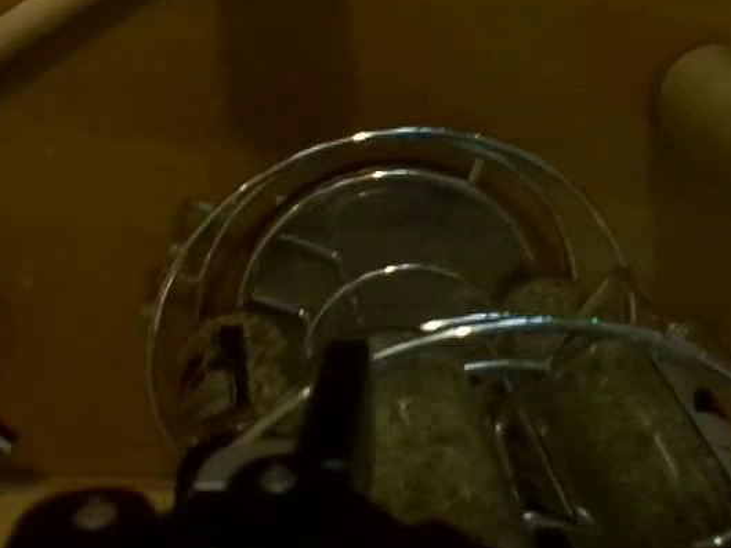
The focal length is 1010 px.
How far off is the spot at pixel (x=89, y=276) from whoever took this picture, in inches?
Around 15.4 inches.
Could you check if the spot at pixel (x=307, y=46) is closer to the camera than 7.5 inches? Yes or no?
No.
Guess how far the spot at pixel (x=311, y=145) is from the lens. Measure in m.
Around 0.376 meters.
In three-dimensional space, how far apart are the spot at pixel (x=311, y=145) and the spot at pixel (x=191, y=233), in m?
Around 0.055 meters.
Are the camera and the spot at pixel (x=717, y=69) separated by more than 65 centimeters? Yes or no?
No.
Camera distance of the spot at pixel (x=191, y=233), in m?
Around 0.383 meters.
